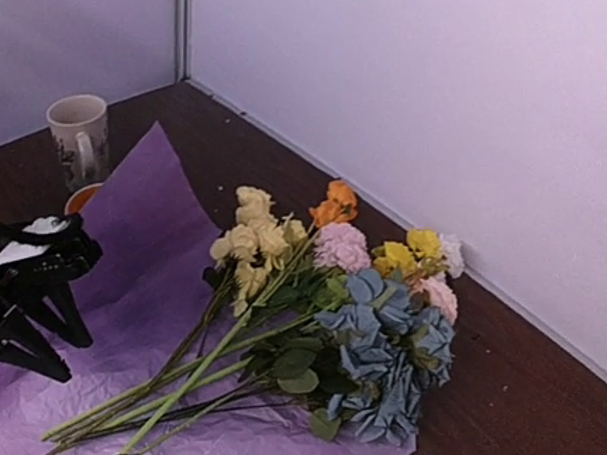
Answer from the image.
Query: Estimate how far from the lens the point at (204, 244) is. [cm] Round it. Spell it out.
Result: sixty-six centimetres
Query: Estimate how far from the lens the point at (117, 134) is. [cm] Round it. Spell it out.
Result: eighty-four centimetres
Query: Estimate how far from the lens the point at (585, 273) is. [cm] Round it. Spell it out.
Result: fifty-eight centimetres
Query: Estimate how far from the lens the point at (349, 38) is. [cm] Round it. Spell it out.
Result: seventy-one centimetres
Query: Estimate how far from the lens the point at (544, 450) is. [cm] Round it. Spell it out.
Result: fifty centimetres
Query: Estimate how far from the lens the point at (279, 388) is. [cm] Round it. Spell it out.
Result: forty-nine centimetres
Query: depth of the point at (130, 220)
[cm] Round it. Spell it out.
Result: fifty-three centimetres
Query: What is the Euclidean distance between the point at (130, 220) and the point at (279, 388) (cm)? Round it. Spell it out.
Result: twenty-five centimetres
